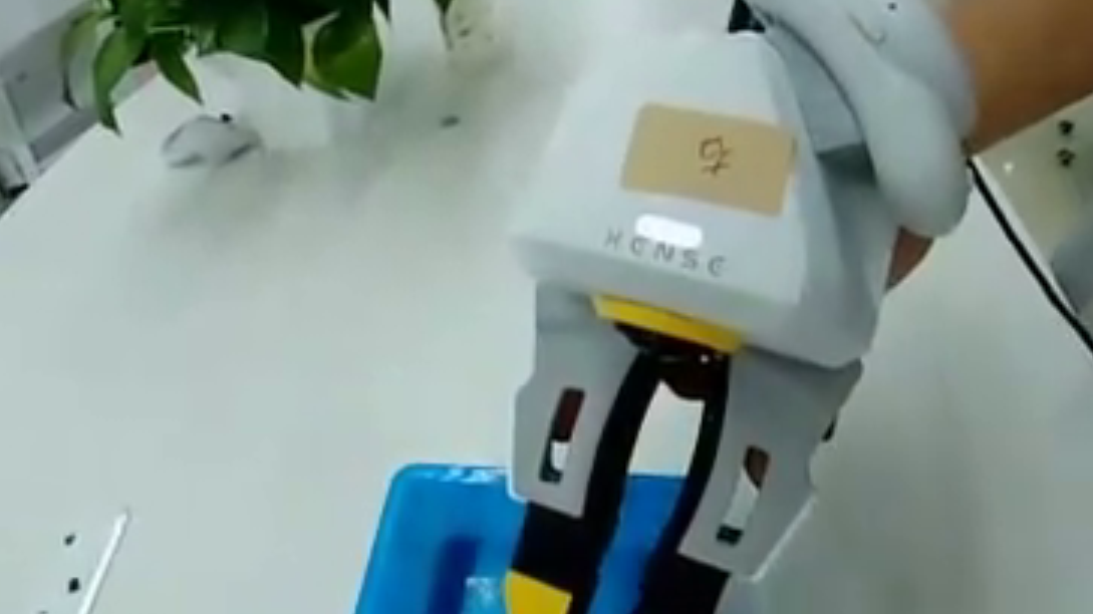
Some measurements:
Operator: How long is the small tan label physically in mm?
Robot: It's about 26 mm long.
